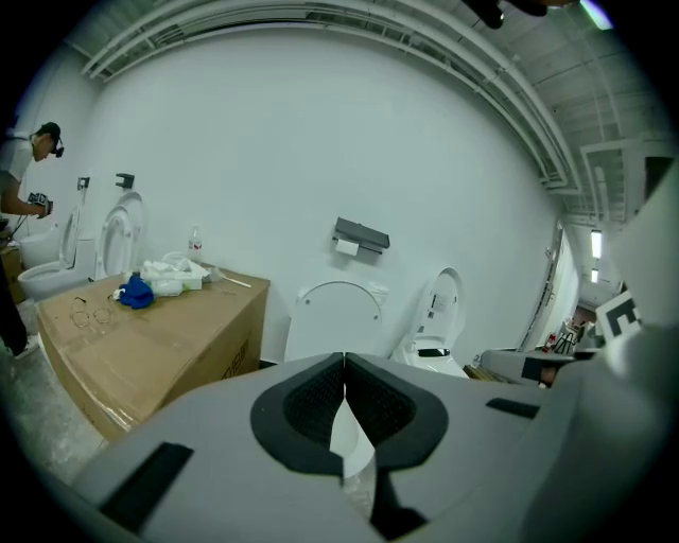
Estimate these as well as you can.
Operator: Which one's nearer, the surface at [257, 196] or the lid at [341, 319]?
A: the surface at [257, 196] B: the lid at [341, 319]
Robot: B
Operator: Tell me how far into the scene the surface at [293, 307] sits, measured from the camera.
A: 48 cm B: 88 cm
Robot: B
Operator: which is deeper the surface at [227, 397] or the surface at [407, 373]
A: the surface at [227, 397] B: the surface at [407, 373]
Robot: B
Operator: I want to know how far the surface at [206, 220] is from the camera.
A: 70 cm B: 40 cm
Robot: A
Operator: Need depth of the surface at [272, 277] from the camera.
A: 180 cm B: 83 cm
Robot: B
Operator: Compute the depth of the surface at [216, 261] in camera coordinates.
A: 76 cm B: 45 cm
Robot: A
